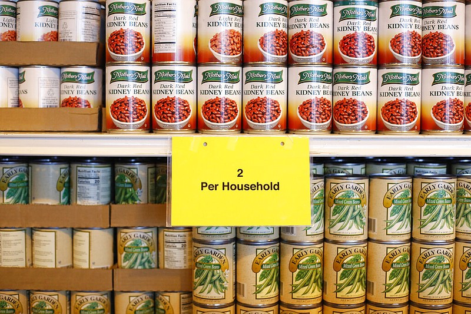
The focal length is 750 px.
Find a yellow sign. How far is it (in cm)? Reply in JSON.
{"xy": [241, 181], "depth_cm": 122.9}
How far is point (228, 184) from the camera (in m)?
1.228
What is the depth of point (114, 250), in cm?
142.2
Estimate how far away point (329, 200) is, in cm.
132.7
